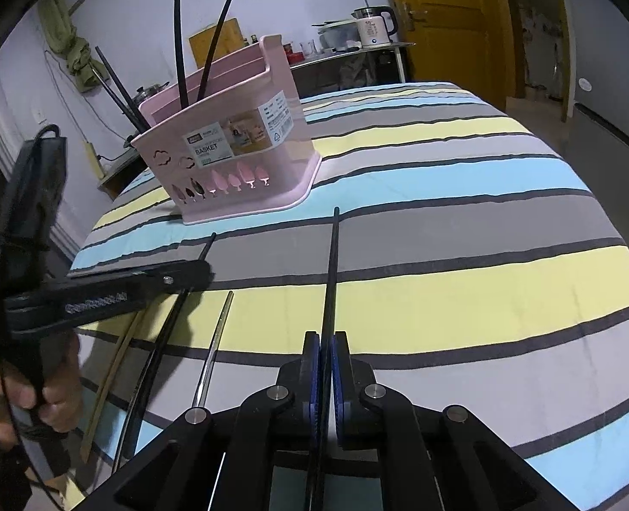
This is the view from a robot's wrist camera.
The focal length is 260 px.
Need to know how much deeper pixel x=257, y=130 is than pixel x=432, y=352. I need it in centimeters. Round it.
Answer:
6
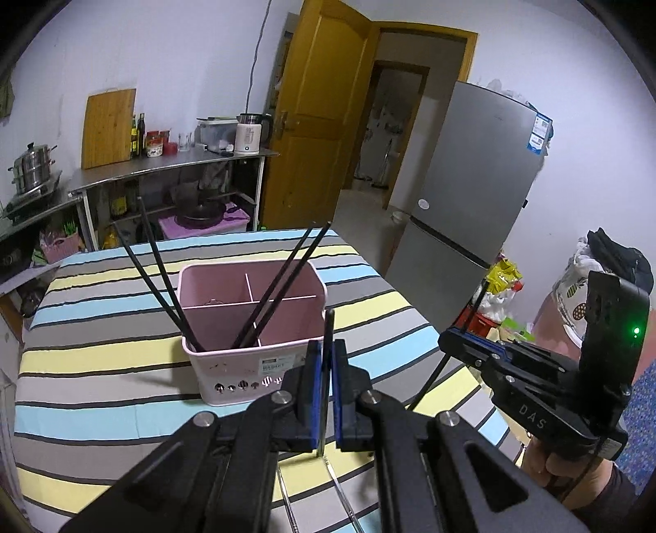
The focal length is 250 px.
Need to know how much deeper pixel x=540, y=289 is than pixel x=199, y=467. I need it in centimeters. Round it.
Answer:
120
